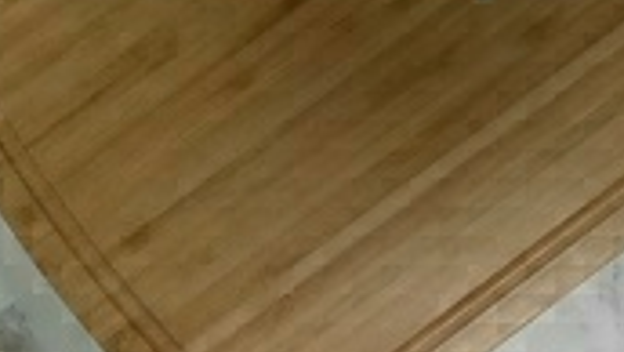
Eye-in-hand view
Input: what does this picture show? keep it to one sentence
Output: it's a close, slightly blurry view of a brown wooden board with grooves near its edges, resting on a pale surface.
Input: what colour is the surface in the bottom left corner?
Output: it's a pale grey or whitish colour.
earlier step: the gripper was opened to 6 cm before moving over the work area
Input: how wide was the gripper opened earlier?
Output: 6 cm
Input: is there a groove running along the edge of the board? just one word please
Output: yes
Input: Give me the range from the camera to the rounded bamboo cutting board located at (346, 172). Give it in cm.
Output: It's about 47.5 centimetres away.
